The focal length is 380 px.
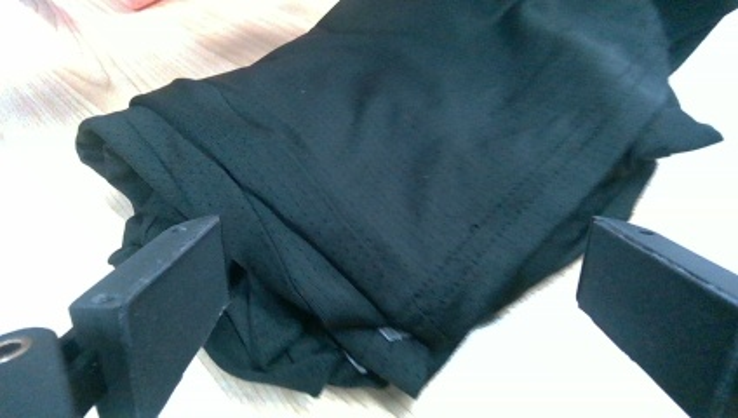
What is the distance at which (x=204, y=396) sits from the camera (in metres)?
0.113

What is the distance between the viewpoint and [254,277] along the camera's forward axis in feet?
0.347

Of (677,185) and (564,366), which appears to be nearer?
(564,366)

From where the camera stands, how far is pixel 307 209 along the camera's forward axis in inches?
4.18

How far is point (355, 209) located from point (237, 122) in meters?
0.050

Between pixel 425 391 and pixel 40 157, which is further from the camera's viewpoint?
pixel 40 157

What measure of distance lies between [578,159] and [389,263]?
0.229ft

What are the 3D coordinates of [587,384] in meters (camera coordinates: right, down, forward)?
(0.063, 0.051, 0.108)

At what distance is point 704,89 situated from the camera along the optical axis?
17.2 cm

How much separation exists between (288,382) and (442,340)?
0.141 ft

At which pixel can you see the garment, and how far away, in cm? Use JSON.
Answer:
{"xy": [409, 175], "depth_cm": 11.9}

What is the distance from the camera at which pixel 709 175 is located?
0.146m

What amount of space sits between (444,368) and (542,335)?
3.2 cm

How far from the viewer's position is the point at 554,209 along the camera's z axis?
0.371ft

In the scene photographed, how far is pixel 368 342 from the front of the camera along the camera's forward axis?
0.332 ft

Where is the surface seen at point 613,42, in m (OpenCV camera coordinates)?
(0.097, -0.066, 0.149)

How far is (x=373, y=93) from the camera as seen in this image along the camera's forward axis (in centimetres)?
14.1
